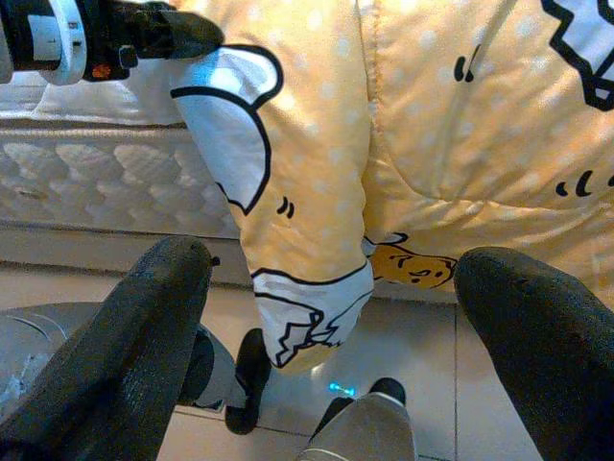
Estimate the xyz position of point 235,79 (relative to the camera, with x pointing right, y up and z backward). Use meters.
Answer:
(-0.050, 0.107, -0.281)

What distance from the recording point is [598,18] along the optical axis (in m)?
0.23

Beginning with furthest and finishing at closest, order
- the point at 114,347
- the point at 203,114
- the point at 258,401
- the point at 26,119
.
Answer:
the point at 258,401
the point at 26,119
the point at 203,114
the point at 114,347

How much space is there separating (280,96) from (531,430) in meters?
0.24

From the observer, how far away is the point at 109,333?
0.206 feet

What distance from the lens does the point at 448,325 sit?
69.2 centimetres

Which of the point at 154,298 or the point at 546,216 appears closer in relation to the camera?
the point at 154,298

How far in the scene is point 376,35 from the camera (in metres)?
0.25

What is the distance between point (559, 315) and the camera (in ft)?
0.22

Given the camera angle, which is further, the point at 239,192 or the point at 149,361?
the point at 239,192

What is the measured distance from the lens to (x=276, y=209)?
1.106 ft

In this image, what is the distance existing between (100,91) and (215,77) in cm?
11.8

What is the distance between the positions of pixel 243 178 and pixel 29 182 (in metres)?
0.32

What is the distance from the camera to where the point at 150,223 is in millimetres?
528

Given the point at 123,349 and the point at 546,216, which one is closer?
the point at 123,349

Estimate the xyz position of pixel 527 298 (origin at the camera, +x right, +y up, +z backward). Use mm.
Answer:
(44, -14, -76)

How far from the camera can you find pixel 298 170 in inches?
11.85

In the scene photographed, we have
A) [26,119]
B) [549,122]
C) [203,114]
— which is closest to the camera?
[549,122]

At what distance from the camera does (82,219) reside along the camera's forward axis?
561 mm

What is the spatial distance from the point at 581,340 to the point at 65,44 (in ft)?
0.86

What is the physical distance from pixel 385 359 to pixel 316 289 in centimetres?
38.6

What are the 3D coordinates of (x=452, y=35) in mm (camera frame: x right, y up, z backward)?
(93, 121, -243)

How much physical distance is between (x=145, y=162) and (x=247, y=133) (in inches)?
5.89
